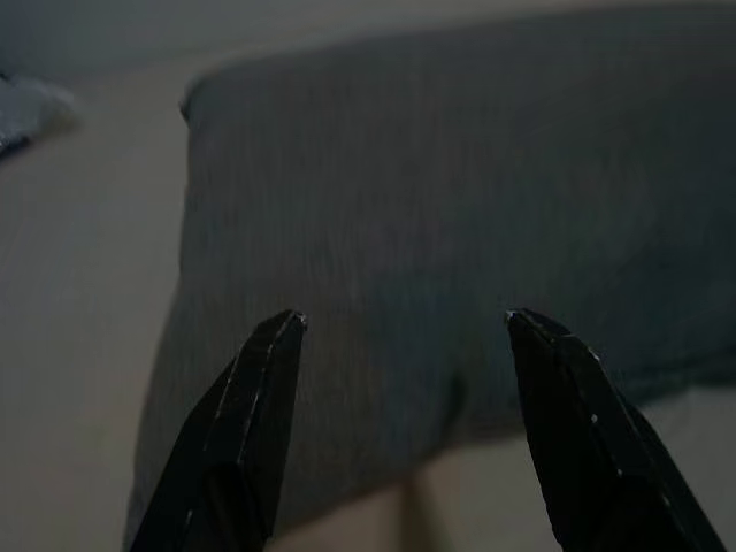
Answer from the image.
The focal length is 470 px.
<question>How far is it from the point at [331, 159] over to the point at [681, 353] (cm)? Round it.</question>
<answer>15 cm</answer>
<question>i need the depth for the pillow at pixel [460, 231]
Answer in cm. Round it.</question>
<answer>16 cm</answer>
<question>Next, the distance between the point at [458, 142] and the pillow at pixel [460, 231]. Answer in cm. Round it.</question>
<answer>4 cm</answer>
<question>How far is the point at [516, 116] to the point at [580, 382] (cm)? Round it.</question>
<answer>13 cm</answer>
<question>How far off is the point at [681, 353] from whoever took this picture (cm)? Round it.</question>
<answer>16 cm</answer>
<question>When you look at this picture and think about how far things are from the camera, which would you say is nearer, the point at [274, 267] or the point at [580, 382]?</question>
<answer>the point at [580, 382]</answer>
